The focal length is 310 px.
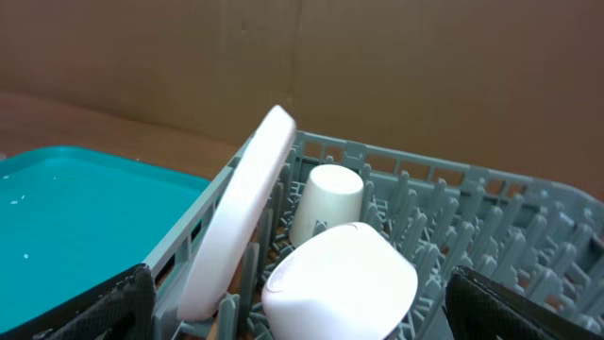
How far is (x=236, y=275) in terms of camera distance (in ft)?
0.794

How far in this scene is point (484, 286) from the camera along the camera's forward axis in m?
0.077

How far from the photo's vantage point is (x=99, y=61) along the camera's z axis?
65.5cm

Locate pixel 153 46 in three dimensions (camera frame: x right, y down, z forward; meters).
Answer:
(-0.294, -0.246, 0.613)

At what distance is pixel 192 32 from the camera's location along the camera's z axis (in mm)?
583

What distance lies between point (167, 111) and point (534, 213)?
2.314 ft

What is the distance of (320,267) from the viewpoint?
0.651 ft

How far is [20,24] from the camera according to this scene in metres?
0.661

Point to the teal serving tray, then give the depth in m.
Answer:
(76, 208), 0.384 m

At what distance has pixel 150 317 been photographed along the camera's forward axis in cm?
9.4

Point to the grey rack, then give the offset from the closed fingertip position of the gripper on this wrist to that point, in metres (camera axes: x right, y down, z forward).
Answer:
(491, 217), offset (0.236, 0.025, 0.278)

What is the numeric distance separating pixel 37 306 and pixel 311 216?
25.3 cm

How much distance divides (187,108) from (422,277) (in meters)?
0.560

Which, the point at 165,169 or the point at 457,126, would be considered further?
the point at 457,126

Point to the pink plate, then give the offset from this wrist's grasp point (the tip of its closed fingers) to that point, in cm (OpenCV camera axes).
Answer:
[240,227], offset (-3.3, -0.2, 7.9)

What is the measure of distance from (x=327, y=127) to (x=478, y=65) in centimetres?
27.8

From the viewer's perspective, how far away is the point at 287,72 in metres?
0.574

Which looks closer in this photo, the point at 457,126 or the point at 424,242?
the point at 424,242

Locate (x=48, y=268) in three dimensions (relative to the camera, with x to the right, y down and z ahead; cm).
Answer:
(-24.5, 9.8, 29.6)

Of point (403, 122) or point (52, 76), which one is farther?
point (52, 76)
